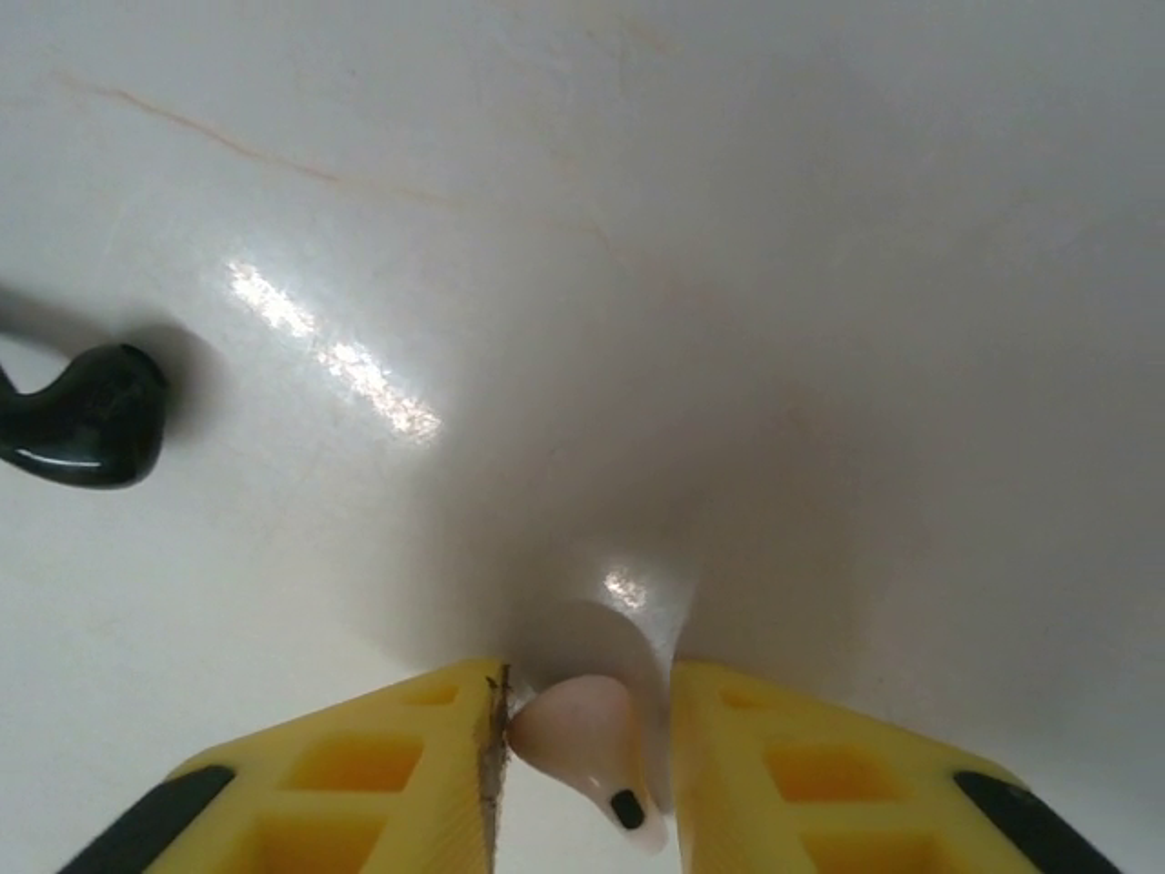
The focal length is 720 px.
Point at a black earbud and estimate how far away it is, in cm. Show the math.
Pixel: (86, 432)
Edges: (83, 354), (83, 487)
Apparent size = 487 − 354 = 133 px
True size ≈ 1.5 cm
Distance from the camera = focal length × true size / apparent size = 720 × 1.5 / 133 = 8.1 cm
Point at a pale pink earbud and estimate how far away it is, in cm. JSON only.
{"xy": [576, 732], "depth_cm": 8.2}
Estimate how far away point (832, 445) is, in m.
0.076
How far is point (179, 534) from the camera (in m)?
0.093
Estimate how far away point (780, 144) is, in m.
0.065
